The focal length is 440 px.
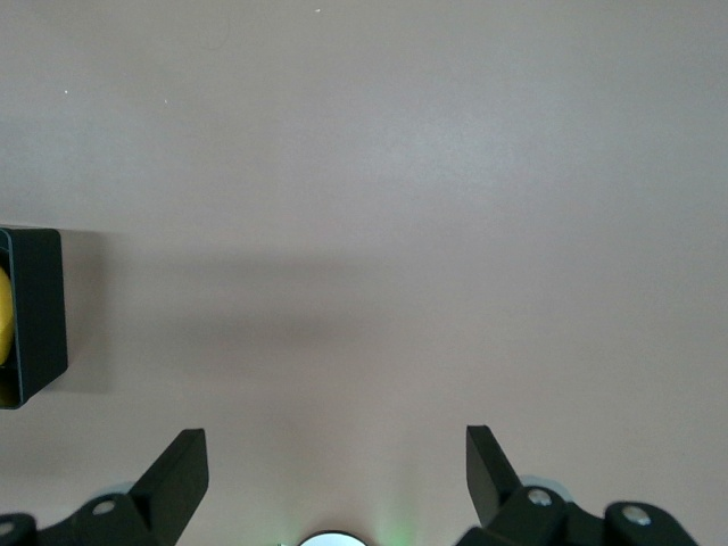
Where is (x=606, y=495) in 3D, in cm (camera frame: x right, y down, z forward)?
(38.5, 35.4, 69.9)

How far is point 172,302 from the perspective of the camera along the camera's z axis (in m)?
0.660

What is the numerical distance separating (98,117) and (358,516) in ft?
2.383

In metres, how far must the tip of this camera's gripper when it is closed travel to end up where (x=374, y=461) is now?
0.587

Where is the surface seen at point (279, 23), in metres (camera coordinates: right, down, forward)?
(-0.117, -0.337, 0.585)

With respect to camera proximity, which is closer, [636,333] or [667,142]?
[667,142]

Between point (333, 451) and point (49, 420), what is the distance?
1.510 feet

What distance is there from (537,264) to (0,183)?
0.787 m

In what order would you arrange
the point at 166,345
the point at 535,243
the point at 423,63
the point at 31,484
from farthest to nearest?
the point at 31,484, the point at 166,345, the point at 535,243, the point at 423,63

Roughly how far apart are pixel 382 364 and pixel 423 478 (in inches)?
8.05

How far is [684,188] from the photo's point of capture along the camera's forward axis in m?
0.610

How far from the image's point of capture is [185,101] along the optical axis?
60.7 cm

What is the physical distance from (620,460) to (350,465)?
42.6cm

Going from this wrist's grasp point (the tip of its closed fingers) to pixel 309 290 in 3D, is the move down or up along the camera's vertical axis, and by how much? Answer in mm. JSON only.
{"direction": "up", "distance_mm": 36}

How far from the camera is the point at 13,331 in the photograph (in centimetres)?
57.3

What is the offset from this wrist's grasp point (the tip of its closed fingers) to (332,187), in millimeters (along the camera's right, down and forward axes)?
(-37, -184, 459)

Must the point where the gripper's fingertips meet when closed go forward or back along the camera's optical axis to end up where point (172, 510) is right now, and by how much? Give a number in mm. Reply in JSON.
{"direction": "back", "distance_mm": 40}

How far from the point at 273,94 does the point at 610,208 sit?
1.630ft

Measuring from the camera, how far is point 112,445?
707 millimetres

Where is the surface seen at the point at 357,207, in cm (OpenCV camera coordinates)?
(-1.3, -9.6, 62.7)

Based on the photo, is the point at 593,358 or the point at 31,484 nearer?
the point at 593,358

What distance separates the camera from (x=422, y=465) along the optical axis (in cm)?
69.9

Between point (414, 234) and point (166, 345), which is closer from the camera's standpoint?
point (414, 234)

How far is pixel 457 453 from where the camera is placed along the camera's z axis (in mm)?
693

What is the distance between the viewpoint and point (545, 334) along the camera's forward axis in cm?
65.4

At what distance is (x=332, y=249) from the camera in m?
0.639

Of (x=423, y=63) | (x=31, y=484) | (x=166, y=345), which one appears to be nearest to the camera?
(x=423, y=63)
